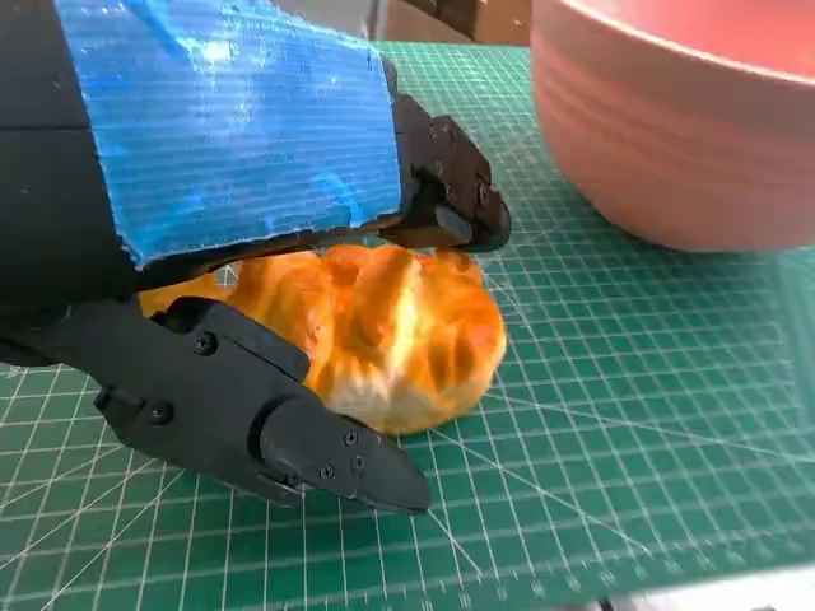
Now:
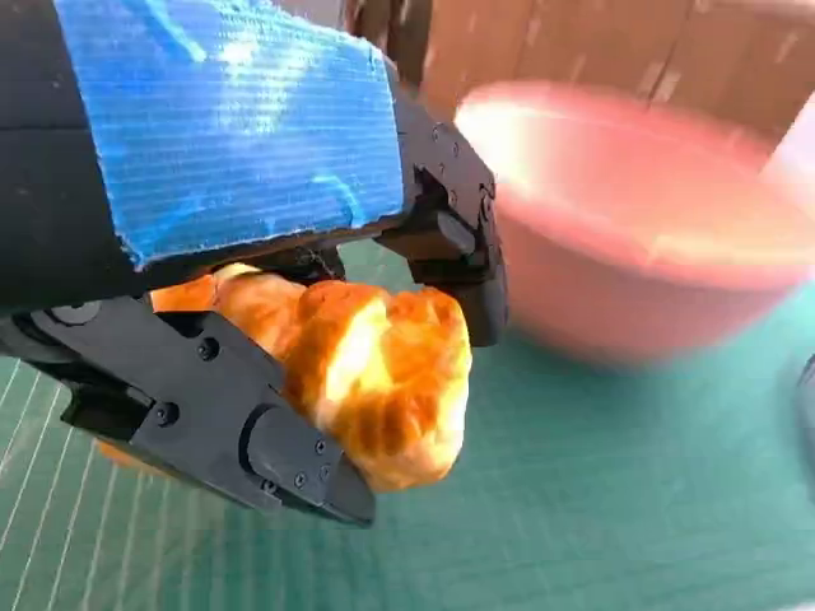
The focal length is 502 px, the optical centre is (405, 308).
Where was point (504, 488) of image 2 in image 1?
[611, 363]
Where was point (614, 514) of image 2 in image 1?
[750, 399]
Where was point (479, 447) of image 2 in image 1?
[578, 320]
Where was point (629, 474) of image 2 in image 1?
[767, 357]
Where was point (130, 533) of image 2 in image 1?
hidden
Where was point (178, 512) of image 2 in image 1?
hidden
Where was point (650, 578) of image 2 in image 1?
[804, 470]
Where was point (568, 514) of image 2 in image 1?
[692, 395]
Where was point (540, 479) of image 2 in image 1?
[655, 356]
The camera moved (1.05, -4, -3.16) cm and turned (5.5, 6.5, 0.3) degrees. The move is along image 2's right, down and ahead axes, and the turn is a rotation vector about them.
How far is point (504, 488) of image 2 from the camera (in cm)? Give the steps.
Same point in image 1: (611, 363)
Lens distortion: small
Corrected for the turn = (611, 363) rotated by (-5.5, -6.5, -0.3) degrees = (550, 408)
Parallax in y = 408 - 488 = -80 px
Pixels from centre = 408 - 308 = 100 px
Depth = (focal length * move down - pixels from centre * move ahead) / parallax = (502 * (-4) - 100 * (-3.16)) / (-80) = (-2008 - (-316)) / (-80) = -1692 / (-80) = 21.1 cm
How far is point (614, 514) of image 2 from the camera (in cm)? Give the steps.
Same point in image 1: (750, 399)
Lens distortion: small
Corrected for the turn = (750, 399) rotated by (-5.5, -6.5, -0.3) degrees = (679, 440)
Parallax in y = 440 - 514 = -74 px
Pixels from centre = 440 - 308 = 132 px
Depth = (focal length * move down - pixels from centre * move ahead) / parallax = (502 * (-4) - 132 * (-3.16)) / (-74) = (-2008 - (-417.12)) / (-74) = -1590.88 / (-74) = 21.5 cm
